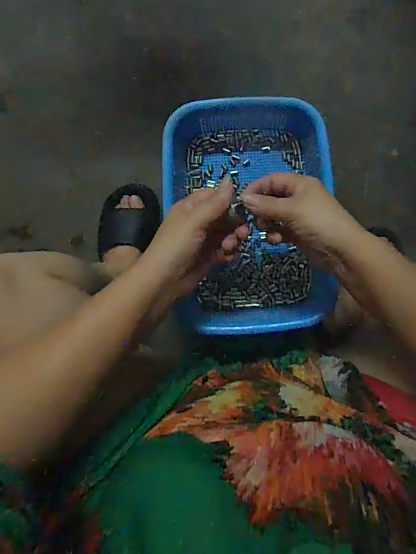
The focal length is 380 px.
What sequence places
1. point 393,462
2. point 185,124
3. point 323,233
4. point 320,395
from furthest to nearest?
point 185,124
point 320,395
point 393,462
point 323,233

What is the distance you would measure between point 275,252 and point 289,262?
2.3cm

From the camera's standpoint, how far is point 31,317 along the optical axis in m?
0.37

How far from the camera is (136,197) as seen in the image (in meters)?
0.74

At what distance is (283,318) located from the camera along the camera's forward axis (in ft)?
1.65

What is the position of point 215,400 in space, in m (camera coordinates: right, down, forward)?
(0.012, 0.130, 0.439)

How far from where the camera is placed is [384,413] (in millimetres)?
414

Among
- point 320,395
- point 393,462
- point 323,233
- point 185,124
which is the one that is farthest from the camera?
point 185,124

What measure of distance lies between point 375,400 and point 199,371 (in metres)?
0.21

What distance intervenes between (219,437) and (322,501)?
128 millimetres

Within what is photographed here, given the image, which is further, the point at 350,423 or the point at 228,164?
the point at 228,164

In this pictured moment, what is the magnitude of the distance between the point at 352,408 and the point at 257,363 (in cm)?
13.6

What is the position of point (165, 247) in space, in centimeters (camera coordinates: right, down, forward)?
(-3.8, -3.0, 36.0)

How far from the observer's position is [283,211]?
1.167ft

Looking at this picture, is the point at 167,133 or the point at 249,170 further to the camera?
the point at 249,170

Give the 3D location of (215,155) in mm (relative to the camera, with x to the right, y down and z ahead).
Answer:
(11, -172, 510)

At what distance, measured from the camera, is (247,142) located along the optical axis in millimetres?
504

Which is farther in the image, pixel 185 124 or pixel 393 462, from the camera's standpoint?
pixel 185 124

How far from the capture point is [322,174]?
450mm

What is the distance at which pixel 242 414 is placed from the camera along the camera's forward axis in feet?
1.37

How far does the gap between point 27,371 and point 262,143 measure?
1.243 feet

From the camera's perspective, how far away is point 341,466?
0.944ft

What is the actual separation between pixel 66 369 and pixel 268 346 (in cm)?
27.6
